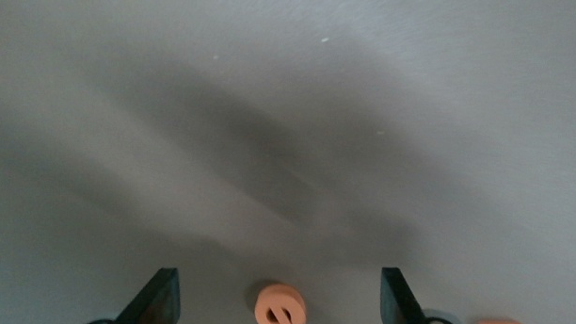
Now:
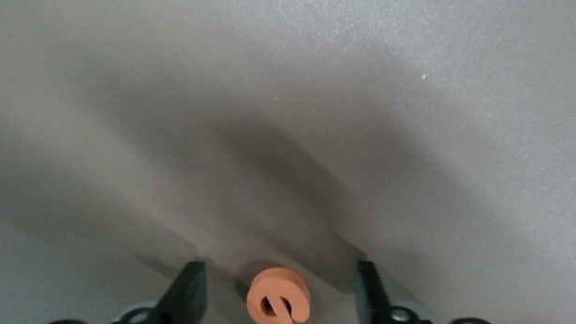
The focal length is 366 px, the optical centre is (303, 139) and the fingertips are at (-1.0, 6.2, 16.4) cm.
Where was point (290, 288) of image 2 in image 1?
[289, 300]
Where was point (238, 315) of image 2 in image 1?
[248, 322]
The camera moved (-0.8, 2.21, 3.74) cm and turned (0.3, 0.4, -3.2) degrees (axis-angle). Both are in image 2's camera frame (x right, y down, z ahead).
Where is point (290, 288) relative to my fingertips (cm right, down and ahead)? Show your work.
Match in image 1: (289, 300)
Lens distortion: small, but the parallax is too slight for a reliable depth
Depth by eye ≈ 15.0 cm
Right of the camera = (x - centre x) * depth / focal length = (290 - 303) * 15.0 / 366 = -0.5 cm
Down from the camera = (y - centre y) * depth / focal length = (288 - 139) * 15.0 / 366 = 6.1 cm
From the fingertips = (right, down, depth) - fingertips = (-0.5, 6.1, 15.0) - (-1.0, 6.2, 16.4) = (0.5, -0.1, -1.4) cm
If I closed now, would that point be between the fingertips? yes
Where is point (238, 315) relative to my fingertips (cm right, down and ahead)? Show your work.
Match in image 1: (248, 322)
Lens distortion: small
With the camera's turn undone = (248, 322) rotated by (-0.3, -0.4, 3.2) degrees = (235, 321)
Disparity in y = 321 - 315 = 6 px, too small to triangulate
Depth by eye ≈ 16.0 cm
Right of the camera = (x - centre x) * depth / focal length = (238 - 303) * 16.0 / 366 = -2.8 cm
Down from the camera = (y - centre y) * depth / focal length = (315 - 139) * 16.0 / 366 = 7.7 cm
From the fingertips = (right, down, depth) - fingertips = (-2.8, 7.7, 16.0) - (-1.0, 6.2, 16.4) = (-1.8, 1.5, -0.4) cm
If I closed now, would that point be between the fingertips? maybe
